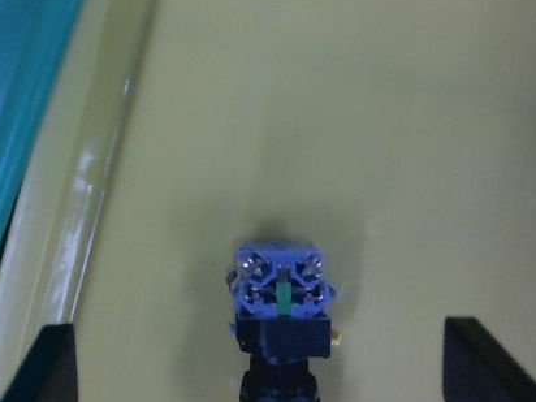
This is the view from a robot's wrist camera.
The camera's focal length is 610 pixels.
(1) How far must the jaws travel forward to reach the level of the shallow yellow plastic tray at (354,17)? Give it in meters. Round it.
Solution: 0.10
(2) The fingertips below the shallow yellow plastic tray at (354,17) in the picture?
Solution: yes
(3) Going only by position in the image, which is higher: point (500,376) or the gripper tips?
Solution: the gripper tips
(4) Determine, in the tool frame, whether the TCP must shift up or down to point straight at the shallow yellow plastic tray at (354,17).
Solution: up
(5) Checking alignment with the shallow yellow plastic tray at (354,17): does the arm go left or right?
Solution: right
